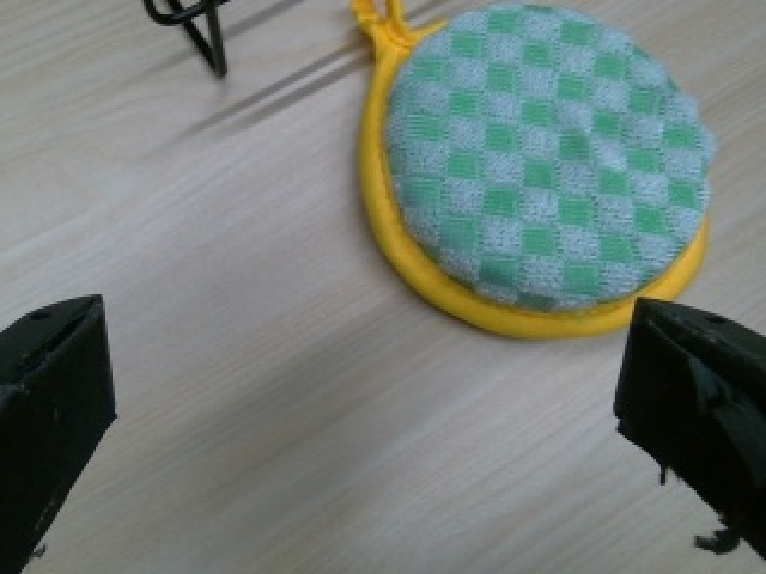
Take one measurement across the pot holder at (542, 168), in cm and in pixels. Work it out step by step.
Actual size ≈ 11.1 cm
Edge pixels: (360, 169), (707, 169)
Apparent size = 707 - 360 = 347 px
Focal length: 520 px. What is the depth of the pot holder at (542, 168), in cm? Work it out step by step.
Depth = focal length · actual size / apparent size = 520 · 11.1 / 347 = 16.6 cm
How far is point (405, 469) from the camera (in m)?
0.163
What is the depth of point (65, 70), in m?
0.189
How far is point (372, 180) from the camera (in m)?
0.170
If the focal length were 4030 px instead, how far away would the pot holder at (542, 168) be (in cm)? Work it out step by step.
Depth = focal length · actual size / apparent size = 4030 · 11.1 / 347 = 128.9 cm
